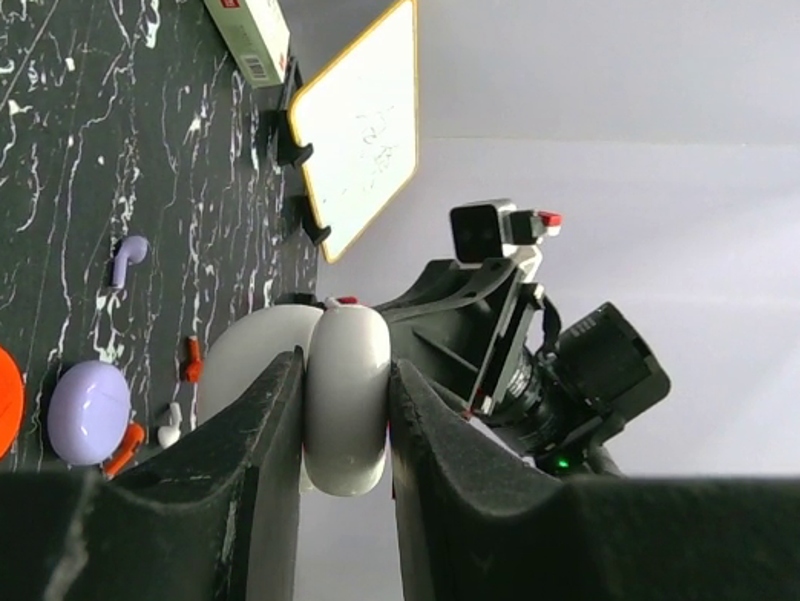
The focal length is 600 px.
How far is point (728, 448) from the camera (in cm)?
77.8
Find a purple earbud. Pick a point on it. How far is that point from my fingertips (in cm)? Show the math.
Where the fingertips would meet: pixel (344, 370), depth ≈ 14.9 cm
Purple earbud: pixel (134, 250), depth ≈ 33.1 cm
Forward = object depth - fingertip depth = 33.1 - 14.9 = 18.2 cm
Right of the fingertips ≈ -11.8 cm
Down from the fingertips ≈ -4.3 cm
Distance = √(forward² + right² + down²) = √(18.2² + (-11.8)² + (-4.3)²) = 22.1 cm
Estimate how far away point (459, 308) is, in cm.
35.0
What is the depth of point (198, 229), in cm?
44.1
